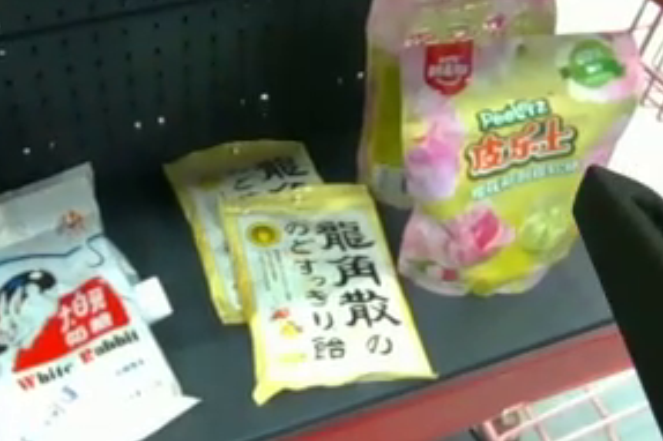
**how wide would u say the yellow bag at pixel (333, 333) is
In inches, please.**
about 5 in

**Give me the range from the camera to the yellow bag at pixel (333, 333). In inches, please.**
about 22 in

